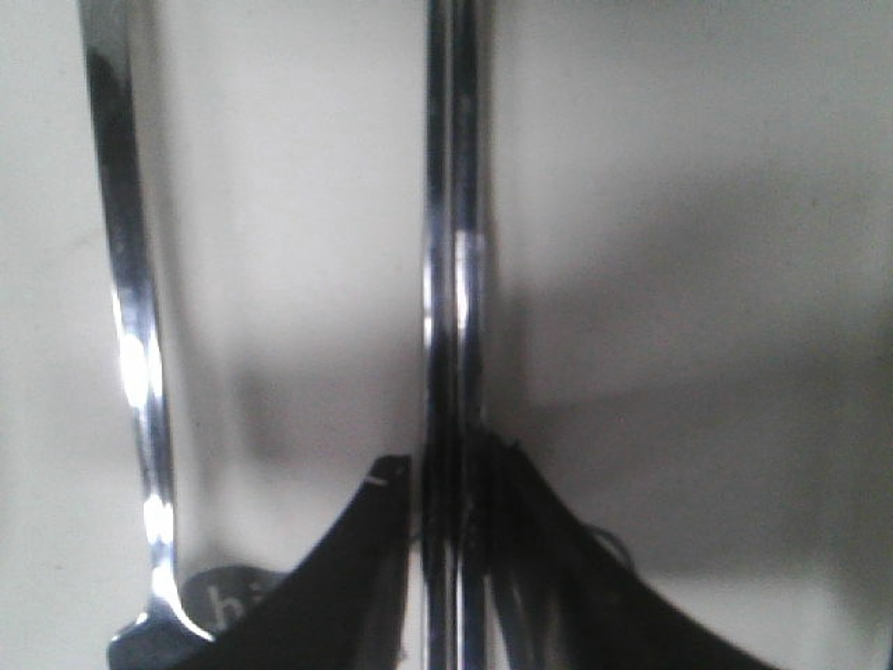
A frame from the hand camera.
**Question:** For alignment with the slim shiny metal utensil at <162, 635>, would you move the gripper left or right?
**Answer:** Left, no doubt.

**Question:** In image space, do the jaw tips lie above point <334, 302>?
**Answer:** No.

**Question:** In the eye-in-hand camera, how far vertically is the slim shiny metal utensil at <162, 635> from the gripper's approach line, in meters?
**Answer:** The slim shiny metal utensil at <162, 635> is 0.030 meters down.

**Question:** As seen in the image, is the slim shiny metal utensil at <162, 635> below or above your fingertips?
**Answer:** In the image, the slim shiny metal utensil at <162, 635> is below the fingertips.

